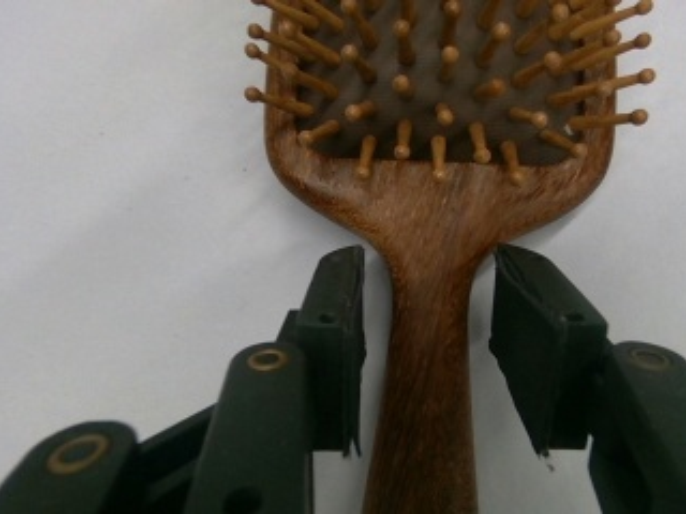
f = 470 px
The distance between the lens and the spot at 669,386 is 57 mm.
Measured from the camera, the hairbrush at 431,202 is 89 mm away.
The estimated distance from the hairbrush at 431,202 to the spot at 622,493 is 55 mm.
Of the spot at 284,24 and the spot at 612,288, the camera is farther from the spot at 612,288.
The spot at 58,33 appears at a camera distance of 138 mm.
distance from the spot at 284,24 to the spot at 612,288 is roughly 97 mm
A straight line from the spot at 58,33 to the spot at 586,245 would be 157 mm long.
